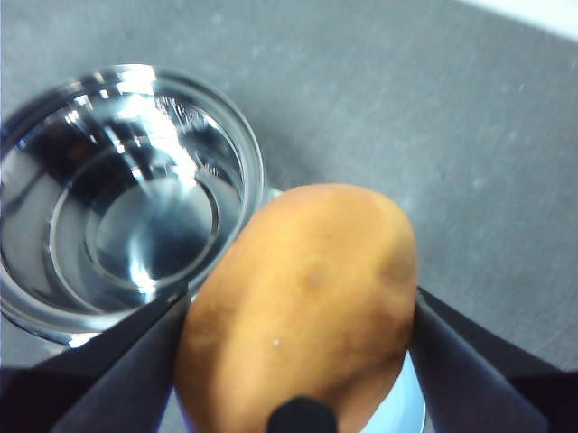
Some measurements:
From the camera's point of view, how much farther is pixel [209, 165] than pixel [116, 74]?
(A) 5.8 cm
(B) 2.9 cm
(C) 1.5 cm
(A) 5.8 cm
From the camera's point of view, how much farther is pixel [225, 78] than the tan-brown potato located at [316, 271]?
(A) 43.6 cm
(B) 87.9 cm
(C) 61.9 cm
(A) 43.6 cm
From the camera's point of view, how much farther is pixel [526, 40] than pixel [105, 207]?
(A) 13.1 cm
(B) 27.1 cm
(A) 13.1 cm
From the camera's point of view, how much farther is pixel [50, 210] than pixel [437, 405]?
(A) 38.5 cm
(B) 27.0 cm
(B) 27.0 cm
